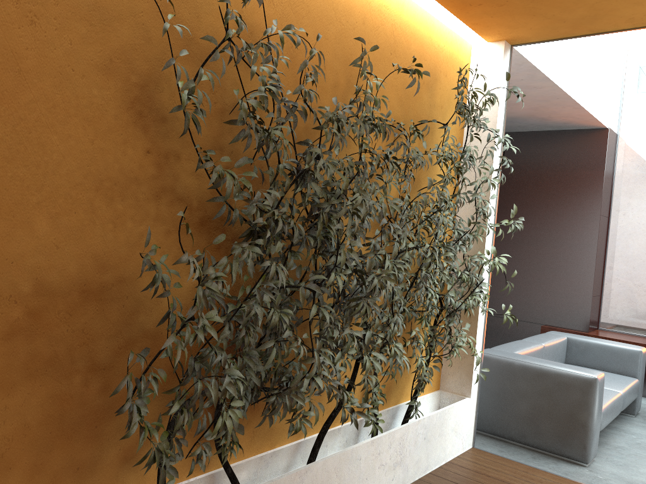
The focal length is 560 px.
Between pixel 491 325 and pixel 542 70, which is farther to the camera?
pixel 491 325

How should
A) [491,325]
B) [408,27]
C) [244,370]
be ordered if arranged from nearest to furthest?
[244,370] < [408,27] < [491,325]

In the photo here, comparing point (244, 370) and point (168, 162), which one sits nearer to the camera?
point (168, 162)

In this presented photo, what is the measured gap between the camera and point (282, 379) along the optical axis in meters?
2.48

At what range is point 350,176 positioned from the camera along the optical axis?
2.59m

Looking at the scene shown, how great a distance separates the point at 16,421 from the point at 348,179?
1634 mm

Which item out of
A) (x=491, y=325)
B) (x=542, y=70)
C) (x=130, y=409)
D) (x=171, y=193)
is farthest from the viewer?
(x=491, y=325)

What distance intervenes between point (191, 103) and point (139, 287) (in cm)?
76

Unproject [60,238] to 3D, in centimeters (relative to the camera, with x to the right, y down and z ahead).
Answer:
(-89, -1, 190)

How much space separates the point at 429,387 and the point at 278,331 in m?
1.97

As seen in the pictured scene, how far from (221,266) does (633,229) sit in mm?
6331

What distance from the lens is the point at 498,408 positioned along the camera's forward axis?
14.4 feet

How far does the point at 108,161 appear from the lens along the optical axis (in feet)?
6.59

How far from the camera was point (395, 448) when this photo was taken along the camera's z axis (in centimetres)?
328

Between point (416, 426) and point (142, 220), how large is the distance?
2.20m

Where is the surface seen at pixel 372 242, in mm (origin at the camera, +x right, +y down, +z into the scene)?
(256, 2, 2887)

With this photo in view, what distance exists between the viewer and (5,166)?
1.75 meters

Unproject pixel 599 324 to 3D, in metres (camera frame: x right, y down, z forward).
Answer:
(3.41, 1.02, 6.90)

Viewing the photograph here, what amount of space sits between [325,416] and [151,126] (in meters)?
1.86

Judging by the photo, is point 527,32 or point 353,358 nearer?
point 353,358

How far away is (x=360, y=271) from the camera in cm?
238

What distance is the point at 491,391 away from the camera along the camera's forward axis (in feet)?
14.5

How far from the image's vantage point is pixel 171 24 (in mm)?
2165
